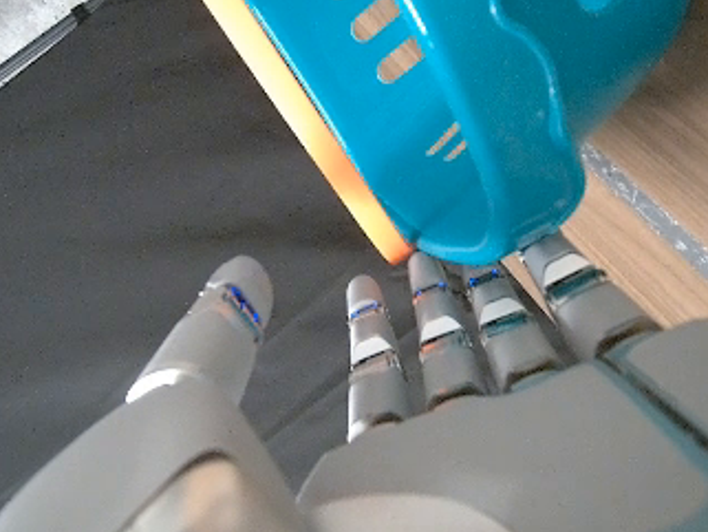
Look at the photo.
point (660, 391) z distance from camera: 0.061 m.
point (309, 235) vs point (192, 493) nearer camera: Point (192, 493).
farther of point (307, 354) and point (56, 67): Point (56, 67).
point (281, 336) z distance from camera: 0.578 m.
